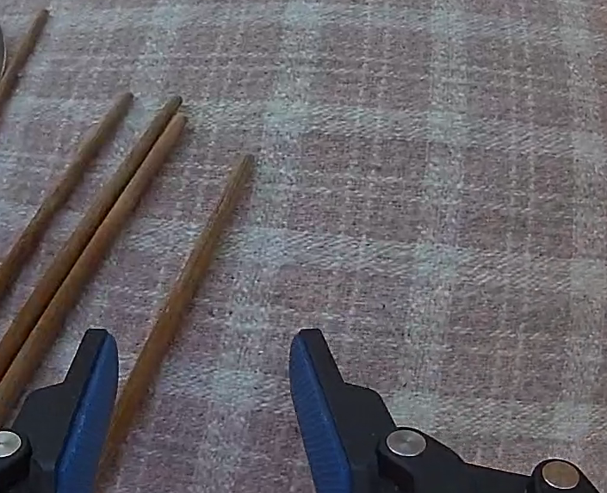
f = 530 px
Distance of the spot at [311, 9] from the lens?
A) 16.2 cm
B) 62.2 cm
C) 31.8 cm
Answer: A
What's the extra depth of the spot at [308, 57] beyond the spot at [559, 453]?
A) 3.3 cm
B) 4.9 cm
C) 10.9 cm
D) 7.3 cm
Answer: A
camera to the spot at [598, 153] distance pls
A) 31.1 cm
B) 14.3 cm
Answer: B
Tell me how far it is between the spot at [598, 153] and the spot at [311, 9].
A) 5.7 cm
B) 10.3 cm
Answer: B
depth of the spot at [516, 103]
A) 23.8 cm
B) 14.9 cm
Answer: B
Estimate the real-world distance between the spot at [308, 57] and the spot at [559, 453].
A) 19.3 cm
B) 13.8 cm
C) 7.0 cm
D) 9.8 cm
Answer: B
